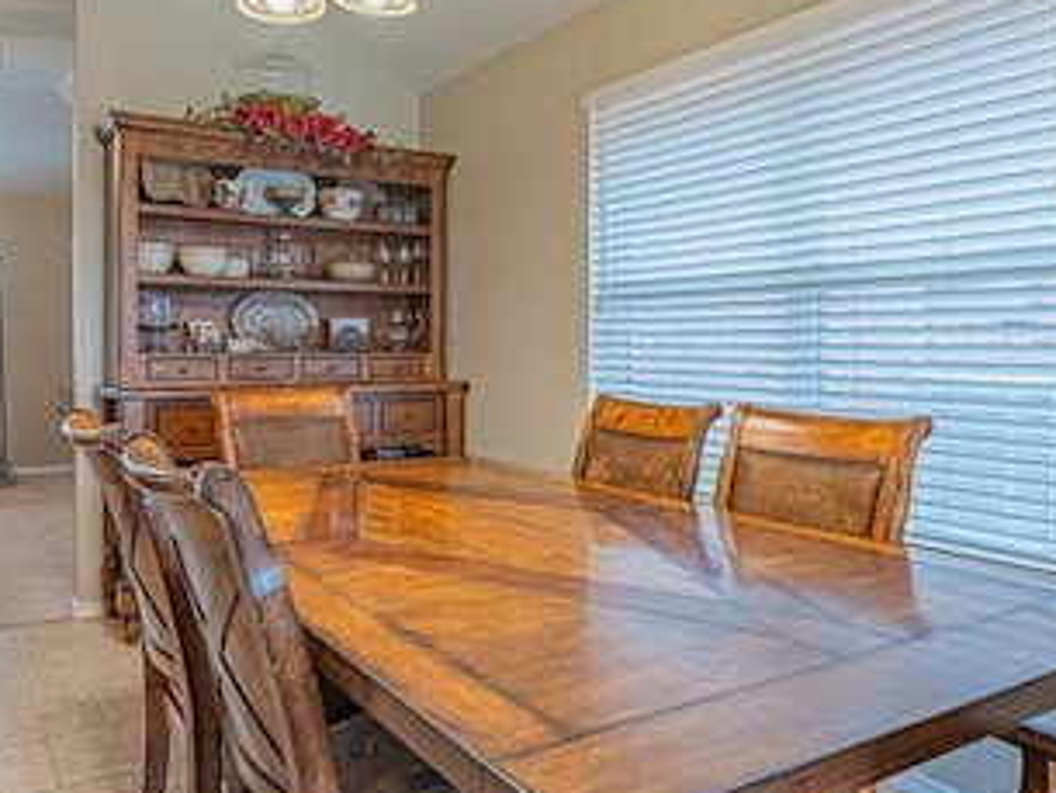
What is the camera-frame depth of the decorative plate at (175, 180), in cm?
375.0
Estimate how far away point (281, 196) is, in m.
4.004
